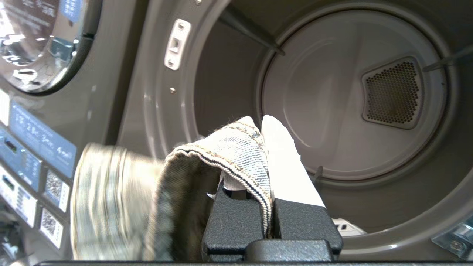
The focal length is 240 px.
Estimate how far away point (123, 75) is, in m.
0.51
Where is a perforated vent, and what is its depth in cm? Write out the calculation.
Pixel: (393, 92)
Opposite edges: (392, 62), (392, 126)
Size in the image = 126 − 62 = 64 px
Real size ≈ 21.4 cm
Depth = focal length × real size / size in the image = 240 × 21.4 / 64 = 80.2 cm
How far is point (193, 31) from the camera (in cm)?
38.4
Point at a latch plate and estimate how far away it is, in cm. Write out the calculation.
Pixel: (175, 44)
Opposite edges: (169, 68), (184, 20)
Size in the image = √((184 − 169)² + (68 − 20)²) = 50 px
Real size ≈ 8.1 cm
Depth = focal length × real size / size in the image = 240 × 8.1 / 50 = 38.9 cm
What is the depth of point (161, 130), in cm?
43.0
